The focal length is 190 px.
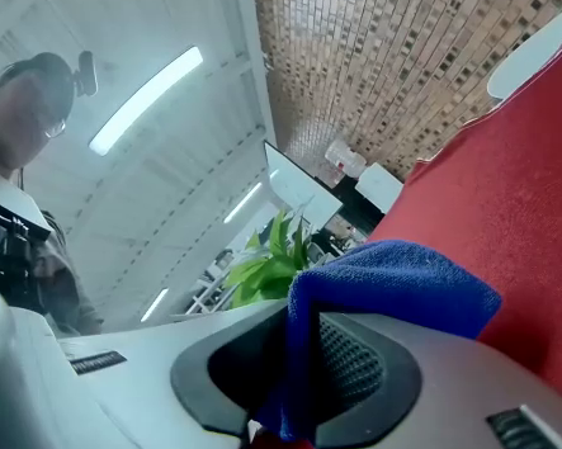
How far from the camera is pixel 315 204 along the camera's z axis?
2.14 metres

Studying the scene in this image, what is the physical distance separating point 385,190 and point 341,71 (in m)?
1.31

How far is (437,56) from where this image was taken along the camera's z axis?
2.251ft

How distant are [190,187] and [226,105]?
5.787 feet

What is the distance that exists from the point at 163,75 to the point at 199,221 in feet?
12.81

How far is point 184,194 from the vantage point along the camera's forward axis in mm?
3720

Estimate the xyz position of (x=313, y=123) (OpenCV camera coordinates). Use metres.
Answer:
(0.433, -1.365, 2.352)

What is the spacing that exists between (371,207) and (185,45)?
305.8 centimetres

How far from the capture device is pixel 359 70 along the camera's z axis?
120.6 cm

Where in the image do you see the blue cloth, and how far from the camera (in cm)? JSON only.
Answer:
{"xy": [392, 287], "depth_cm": 9.4}

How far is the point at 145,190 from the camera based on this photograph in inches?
111.36

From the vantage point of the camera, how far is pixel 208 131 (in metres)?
2.98

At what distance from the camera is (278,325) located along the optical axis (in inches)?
4.07

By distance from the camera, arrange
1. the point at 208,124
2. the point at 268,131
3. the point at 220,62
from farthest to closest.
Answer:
the point at 268,131
the point at 208,124
the point at 220,62

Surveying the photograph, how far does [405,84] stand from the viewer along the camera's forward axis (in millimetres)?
1019

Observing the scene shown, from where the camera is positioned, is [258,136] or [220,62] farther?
[258,136]

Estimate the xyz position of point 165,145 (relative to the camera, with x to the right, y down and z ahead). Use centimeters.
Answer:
(-174.5, -113.7, 251.8)

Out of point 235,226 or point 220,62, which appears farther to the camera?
point 235,226
